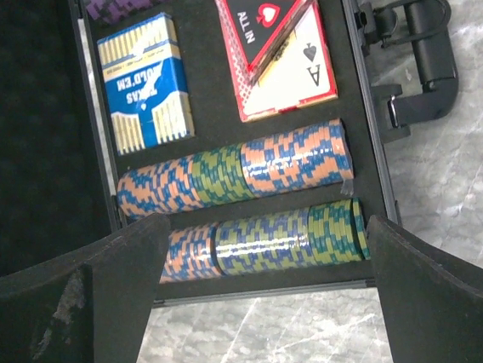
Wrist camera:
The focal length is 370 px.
The distance from the camera to the blue-white deck located at [144, 83] is 27.1cm.
With respect to the gripper tips, the lateral displacement of the blue-white deck located at [144, 83] is 9.5cm to the left.
The sideways correction needed to align the end effector with the red-backed deck located at [300, 79] is 1.8cm to the right.
The red-backed deck located at [300, 79] has a depth from the camera of 23.2cm.
